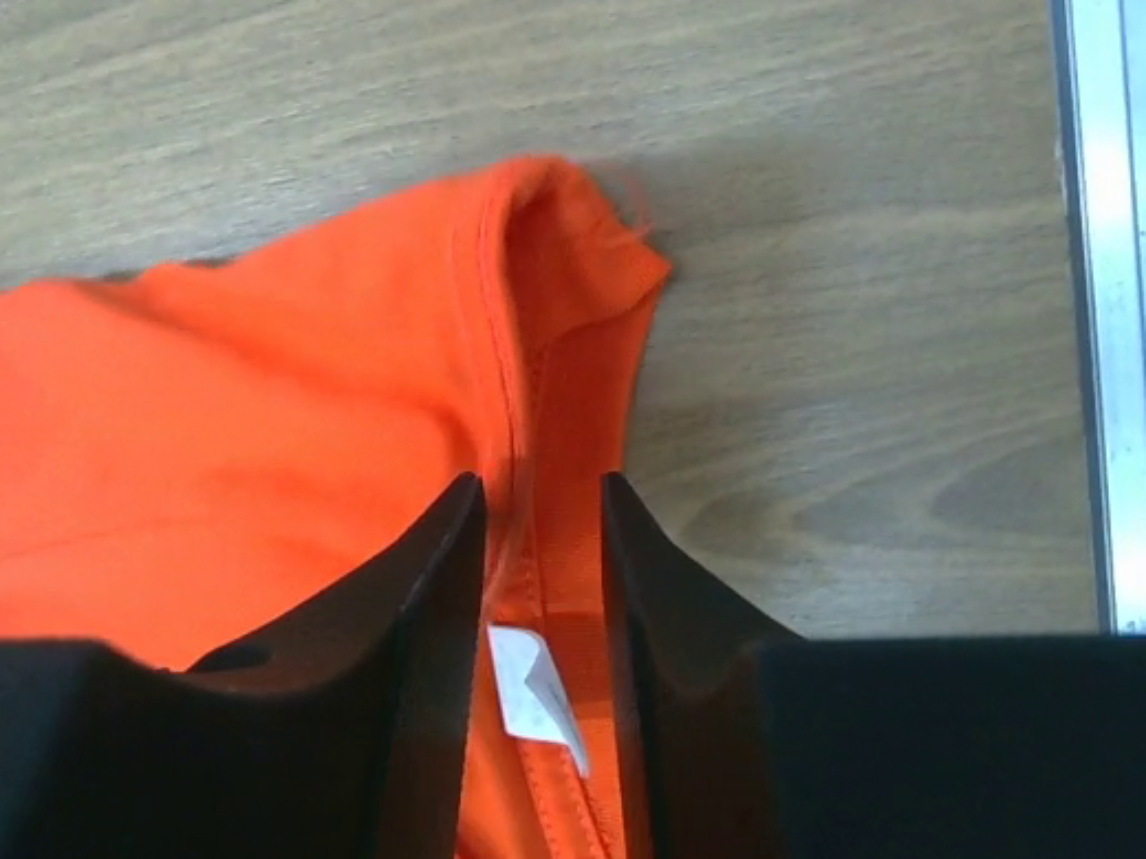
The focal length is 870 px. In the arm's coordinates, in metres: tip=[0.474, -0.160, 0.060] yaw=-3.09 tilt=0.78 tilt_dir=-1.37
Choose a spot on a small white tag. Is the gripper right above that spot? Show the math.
Small white tag: pixel (534, 699)
Going straight down, the gripper lands at: (568, 459)
Offset right in the image ≈ -0.008 m
Offset up in the image ≈ -0.050 m
Image right, in the arm's axes = (cos(yaw), sin(yaw)) = (cos(-3.09), sin(-3.09)) = (-0.999, -0.052)
Image up, in the arm's axes = (-sin(yaw), cos(yaw)) = (0.052, -0.999)
Move = offset right × image right + offset up × image up = -0.008 × (-0.999, -0.052) + (-0.050) × (0.052, -0.999) = (0.005, 0.050) m
Goal = tip + move = (0.474, -0.160) + (0.005, 0.050) = (0.479, -0.110) m
Distance to move = √(0.005² + 0.050²) = 0.050 m
Lined up (within 0.02 m)? 0.050 ≥ 0.02, so no
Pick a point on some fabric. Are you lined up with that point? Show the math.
Fabric: pixel (137, 463)
Going straight down, the gripper lands at: (568, 459)
Offset right in the image ≈ -0.098 m
Offset up in the image ≈ -0.003 m
Image right, in the arm's axes = (cos(yaw), sin(yaw)) = (cos(-3.09), sin(-3.09)) = (-0.999, -0.052)
Image up, in the arm's axes = (-sin(yaw), cos(yaw)) = (0.052, -0.999)
Move = offset right × image right + offset up × image up = -0.098 × (-0.999, -0.052) + (-0.003) × (0.052, -0.999) = (0.098, 0.008) m
Goal = tip + move = (0.474, -0.160) + (0.098, 0.008) = (0.572, -0.152) m
Distance to move = √(0.098² + 0.008²) = 0.098 m
Lined up (within 0.02 m)? 0.098 ≥ 0.02, so no
